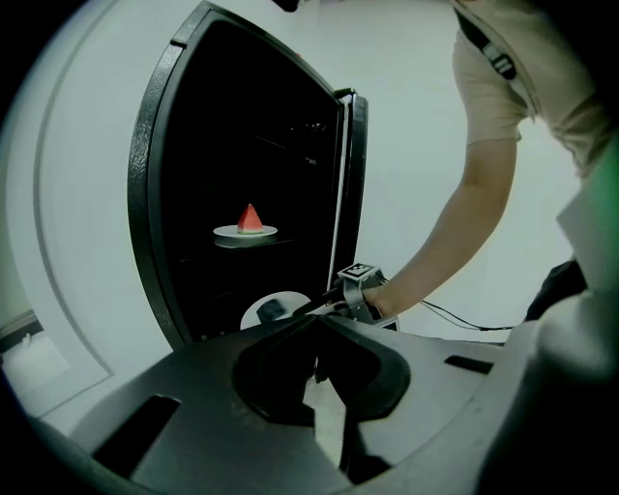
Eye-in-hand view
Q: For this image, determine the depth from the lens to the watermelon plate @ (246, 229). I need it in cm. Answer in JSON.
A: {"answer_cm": 28.9}
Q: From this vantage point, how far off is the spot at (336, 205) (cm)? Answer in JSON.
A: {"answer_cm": 35.8}
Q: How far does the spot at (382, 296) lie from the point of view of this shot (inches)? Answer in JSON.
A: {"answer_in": 8.6}
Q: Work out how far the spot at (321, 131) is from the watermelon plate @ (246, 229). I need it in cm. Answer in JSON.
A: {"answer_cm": 28.9}
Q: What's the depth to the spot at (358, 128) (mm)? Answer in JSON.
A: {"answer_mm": 278}
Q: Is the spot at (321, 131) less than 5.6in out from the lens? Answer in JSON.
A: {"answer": false}
